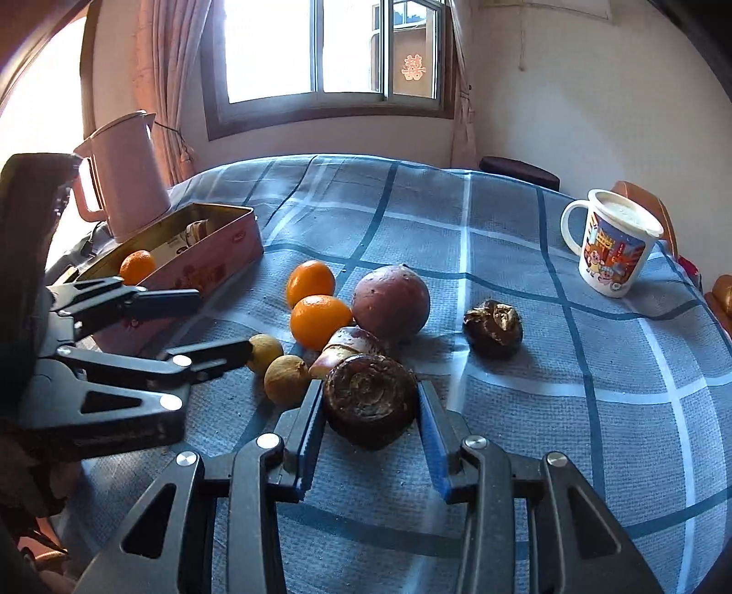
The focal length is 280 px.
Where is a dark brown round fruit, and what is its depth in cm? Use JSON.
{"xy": [369, 395], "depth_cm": 10.4}
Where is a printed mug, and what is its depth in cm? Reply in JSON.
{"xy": [606, 258], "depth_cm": 20.9}
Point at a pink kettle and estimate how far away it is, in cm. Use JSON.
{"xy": [141, 194], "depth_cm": 33.6}
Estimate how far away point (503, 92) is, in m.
1.578
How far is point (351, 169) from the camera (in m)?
0.361
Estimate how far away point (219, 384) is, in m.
0.157
